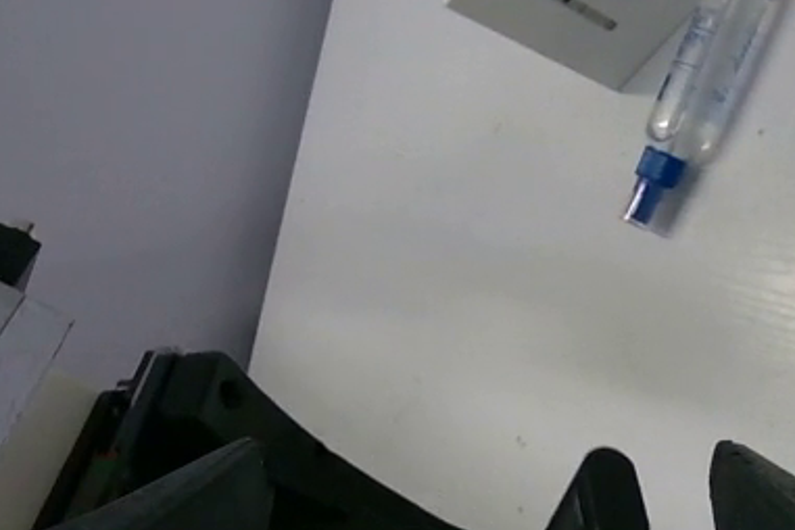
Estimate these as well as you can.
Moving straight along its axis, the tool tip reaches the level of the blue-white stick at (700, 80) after 28.0 cm.
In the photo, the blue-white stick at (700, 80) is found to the right of the gripper.
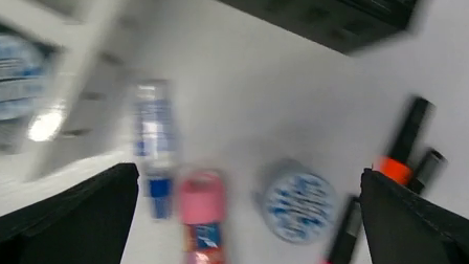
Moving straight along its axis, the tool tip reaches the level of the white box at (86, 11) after 13.6 cm.
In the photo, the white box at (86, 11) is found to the left of the gripper.
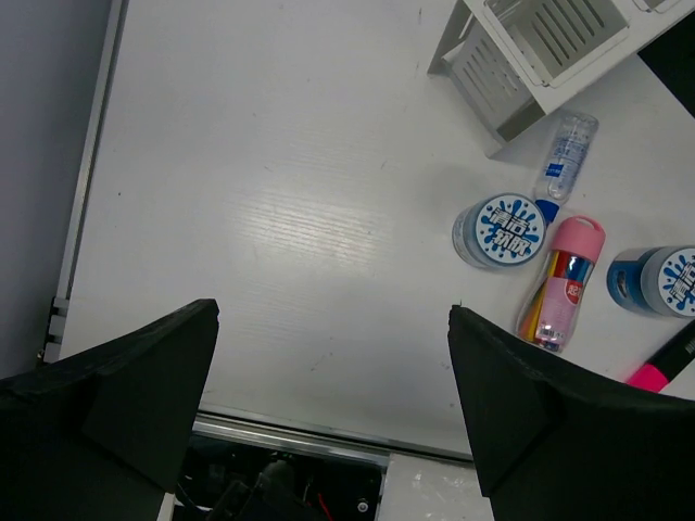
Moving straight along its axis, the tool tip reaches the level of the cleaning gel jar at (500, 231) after 16.9 cm.
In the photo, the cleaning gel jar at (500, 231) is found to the right of the gripper.
